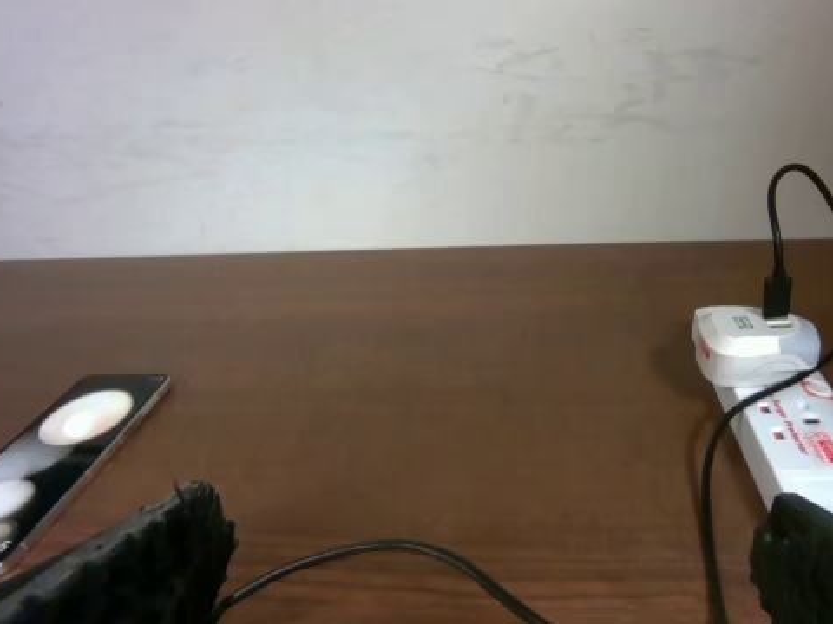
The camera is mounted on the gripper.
Q1. distance camera the phone at (x=7, y=501)
Use millimetres. Tell me briefly.
A1. Depth: 320 millimetres.

Q2. Which direction and how far sideways to align the fingertips with the phone at (x=7, y=501)? Use millimetres. Tell me briefly.
A2. Around 282 millimetres to the left.

